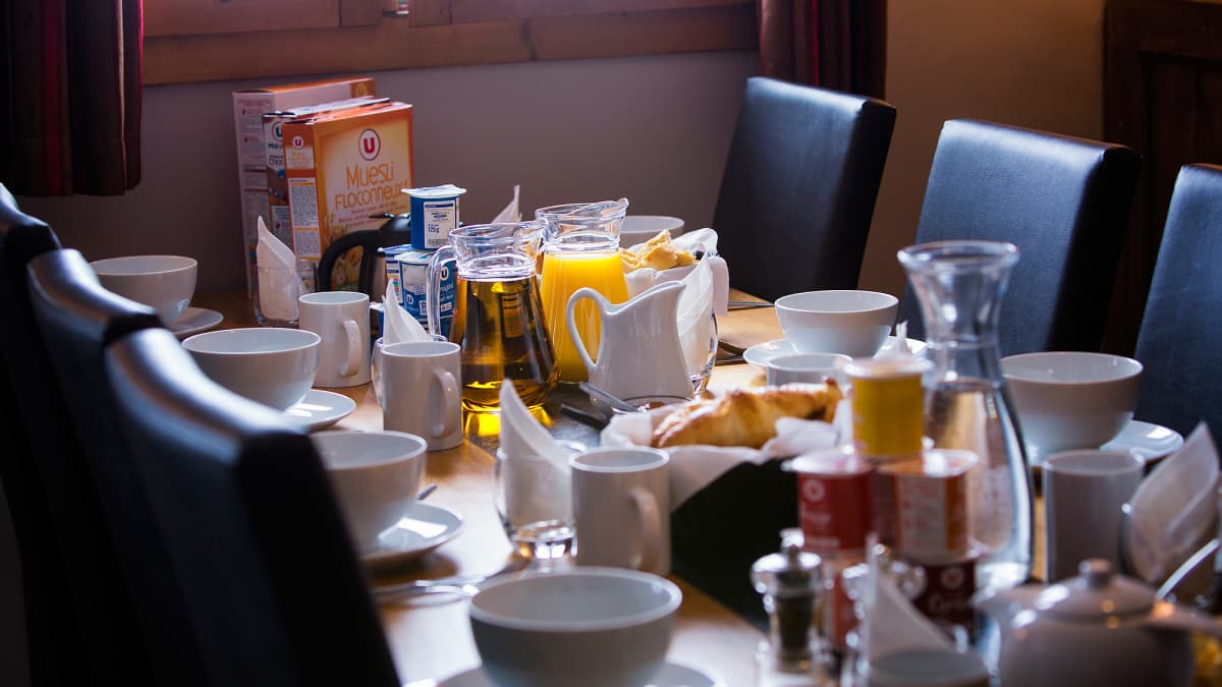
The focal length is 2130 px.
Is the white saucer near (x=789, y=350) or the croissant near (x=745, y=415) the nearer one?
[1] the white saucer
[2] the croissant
2

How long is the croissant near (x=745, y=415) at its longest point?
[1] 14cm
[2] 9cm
1

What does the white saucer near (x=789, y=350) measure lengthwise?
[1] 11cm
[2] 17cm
2

